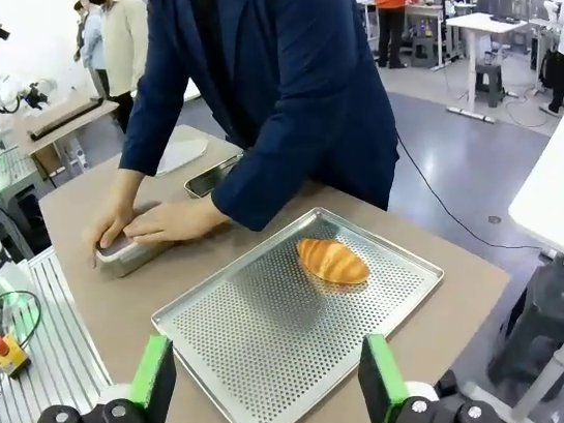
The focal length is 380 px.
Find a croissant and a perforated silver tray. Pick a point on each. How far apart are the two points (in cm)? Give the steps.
Croissant: at (329, 260), depth ≈ 60.6 cm
Perforated silver tray: at (264, 334), depth ≈ 56.7 cm
Offset across the image ≈ 15.5 cm
Depth offset = 60.6 − 56.7 = 3.9 cm
Distance = √(offset across the image² + depth offset²) = √(15.5² + 3.9²) = 16.0 cm
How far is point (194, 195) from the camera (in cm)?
87.9
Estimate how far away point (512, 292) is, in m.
1.527
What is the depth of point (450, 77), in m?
3.819
